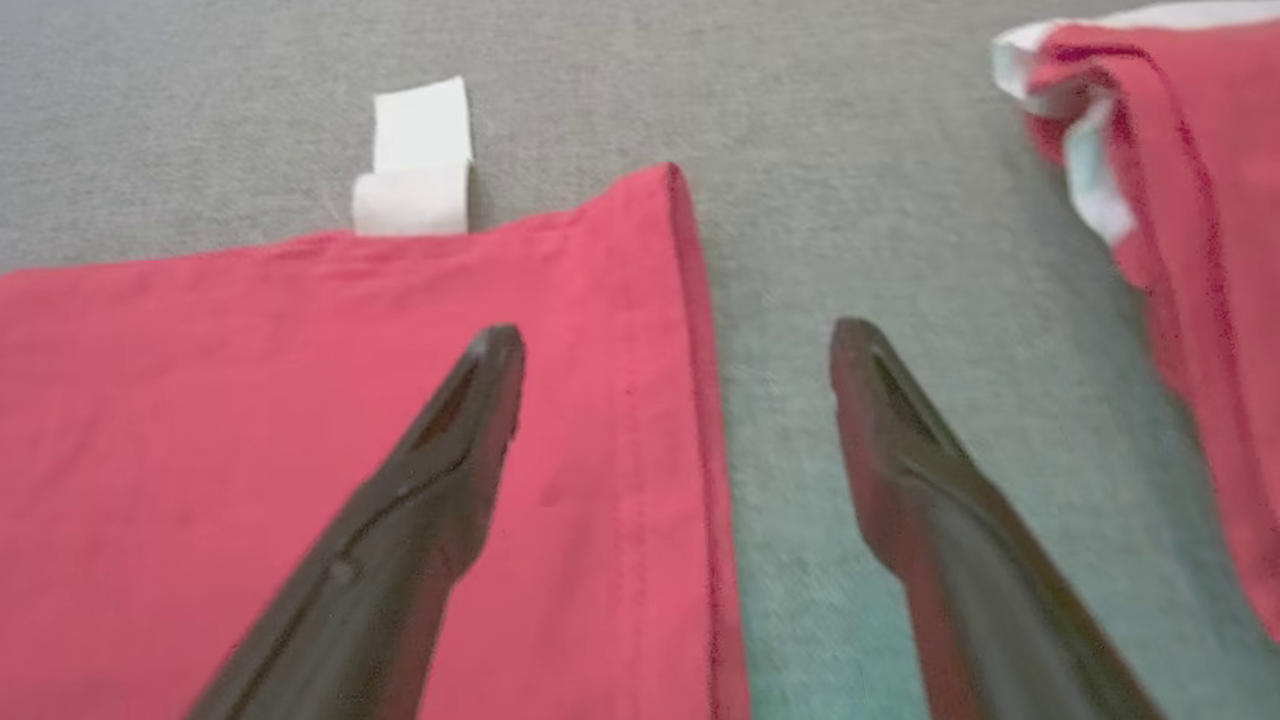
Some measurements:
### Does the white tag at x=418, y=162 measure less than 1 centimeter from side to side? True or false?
false

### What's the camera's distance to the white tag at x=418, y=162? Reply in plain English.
The range from the camera to the white tag at x=418, y=162 is 19.7 centimeters.

